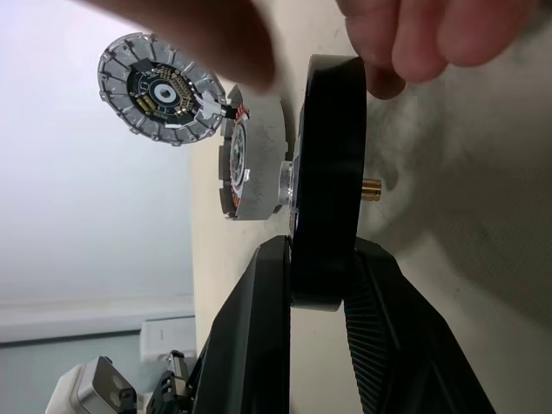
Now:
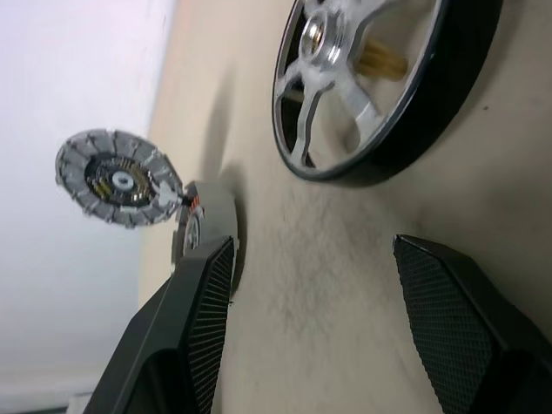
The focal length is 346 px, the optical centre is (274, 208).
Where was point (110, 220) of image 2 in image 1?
[156, 138]
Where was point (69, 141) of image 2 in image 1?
[107, 49]
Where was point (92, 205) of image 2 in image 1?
[138, 122]
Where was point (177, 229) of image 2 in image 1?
[222, 144]
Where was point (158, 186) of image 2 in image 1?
[200, 96]
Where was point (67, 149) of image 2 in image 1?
[107, 59]
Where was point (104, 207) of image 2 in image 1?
[150, 123]
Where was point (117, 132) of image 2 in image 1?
[153, 36]
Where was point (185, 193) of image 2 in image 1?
[228, 102]
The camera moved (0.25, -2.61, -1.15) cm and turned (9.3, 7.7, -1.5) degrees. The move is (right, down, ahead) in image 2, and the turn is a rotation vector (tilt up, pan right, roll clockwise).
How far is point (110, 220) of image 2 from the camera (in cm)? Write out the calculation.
Same point in image 1: (156, 138)
Lens distortion: small
With the camera's turn undone = (156, 138) rotated by (-9.3, -7.7, 1.5) degrees = (106, 189)
Parallax in y = 189 − 220 = -31 px
Pixels from centre = 189 − 208 = -19 px
Depth = (focal length × move down − pixels from centre × move ahead) ÷ parallax = (346 × (-2.61) − (-19) × (-1.15)) ÷ (-31) = (-903.06 − 21.85) ÷ (-31) = -924.91 ÷ (-31) = 29.8 cm
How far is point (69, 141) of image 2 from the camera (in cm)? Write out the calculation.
Same point in image 1: (107, 49)
Lens distortion: small
With the camera's turn undone = (107, 49) rotated by (-9.3, -7.7, 1.5) degrees = (62, 99)
Parallax in y = 99 − 141 = -42 px
Pixels from centre = 99 − 208 = -109 px
Depth = (focal length × move down − pixels from centre × move ahead) ÷ parallax = (346 × (-2.61) − (-109) × (-1.15)) ÷ (-42) = (-903.06 − 125.35) ÷ (-42) = -1028.41 ÷ (-42) = 24.5 cm
